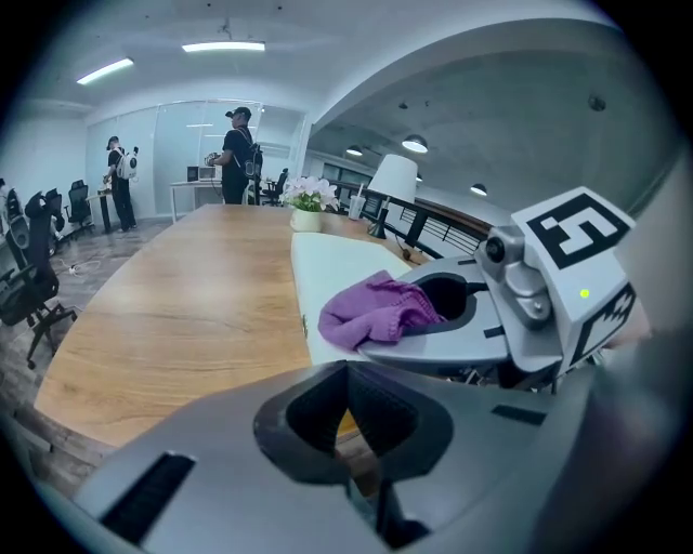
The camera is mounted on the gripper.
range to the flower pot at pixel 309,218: 53 cm
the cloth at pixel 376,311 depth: 10 cm
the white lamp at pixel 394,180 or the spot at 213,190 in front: the white lamp at pixel 394,180
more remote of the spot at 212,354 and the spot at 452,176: the spot at 452,176
